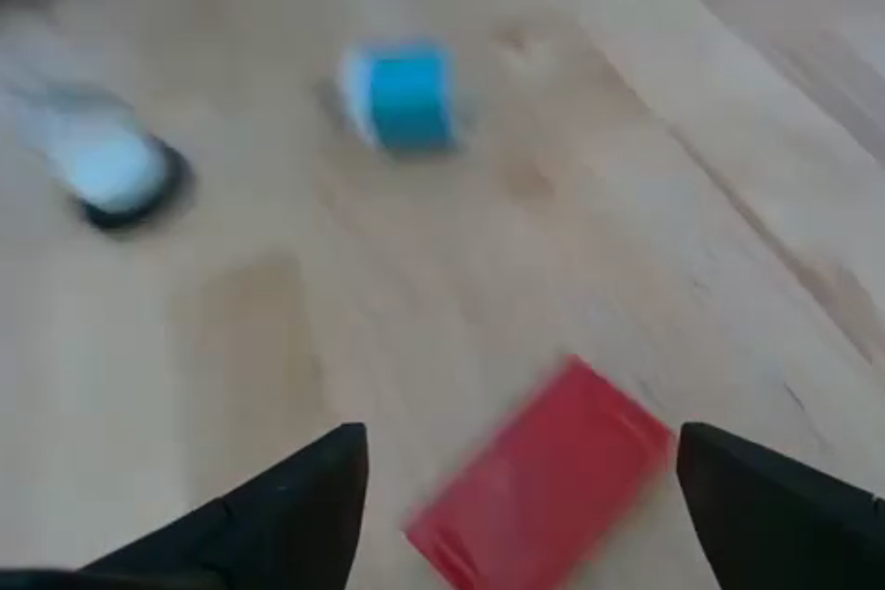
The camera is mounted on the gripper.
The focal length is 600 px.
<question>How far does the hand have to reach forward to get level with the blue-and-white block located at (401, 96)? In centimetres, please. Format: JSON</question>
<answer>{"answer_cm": 12.2}</answer>
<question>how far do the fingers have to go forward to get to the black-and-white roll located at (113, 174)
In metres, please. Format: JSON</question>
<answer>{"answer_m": 0.131}</answer>
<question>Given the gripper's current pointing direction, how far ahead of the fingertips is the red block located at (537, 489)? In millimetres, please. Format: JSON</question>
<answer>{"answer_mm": 21}</answer>
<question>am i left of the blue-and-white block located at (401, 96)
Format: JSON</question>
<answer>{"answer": false}</answer>
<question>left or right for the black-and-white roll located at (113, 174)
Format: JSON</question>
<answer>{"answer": "left"}</answer>
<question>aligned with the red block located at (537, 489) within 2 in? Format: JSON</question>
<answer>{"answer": true}</answer>
